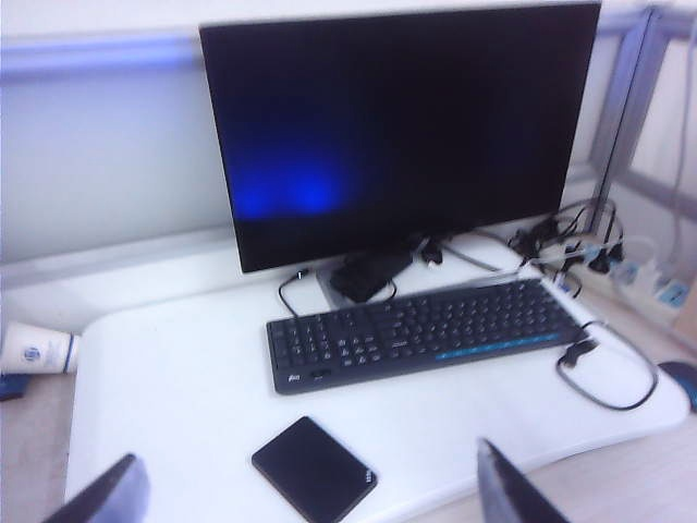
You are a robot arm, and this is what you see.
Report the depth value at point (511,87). The camera is 27.3 inches from point (511,87).
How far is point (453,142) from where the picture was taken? Its depth is about 28.0 inches.
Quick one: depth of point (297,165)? Roughly 25.7 inches from the viewpoint.
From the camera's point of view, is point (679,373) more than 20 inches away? Yes
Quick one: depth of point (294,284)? 32.6 inches from the camera.
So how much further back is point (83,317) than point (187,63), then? It's 5.2 inches farther away.
